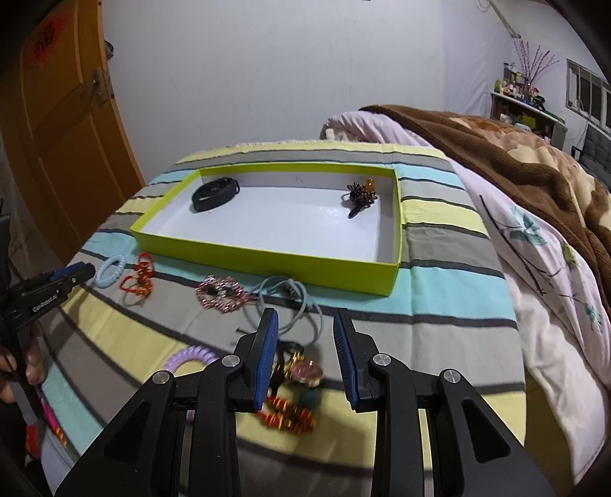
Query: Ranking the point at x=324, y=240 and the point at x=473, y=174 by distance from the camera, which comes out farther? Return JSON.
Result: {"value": "point at x=473, y=174"}
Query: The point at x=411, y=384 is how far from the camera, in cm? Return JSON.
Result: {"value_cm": 6.2}
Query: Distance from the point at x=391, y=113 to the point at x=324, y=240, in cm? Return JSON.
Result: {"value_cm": 57.1}
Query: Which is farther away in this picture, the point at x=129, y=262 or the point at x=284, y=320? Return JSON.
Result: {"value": "point at x=129, y=262"}
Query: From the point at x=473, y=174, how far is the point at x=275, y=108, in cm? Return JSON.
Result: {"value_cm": 112.4}
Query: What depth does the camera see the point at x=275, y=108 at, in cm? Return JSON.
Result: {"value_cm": 111.6}
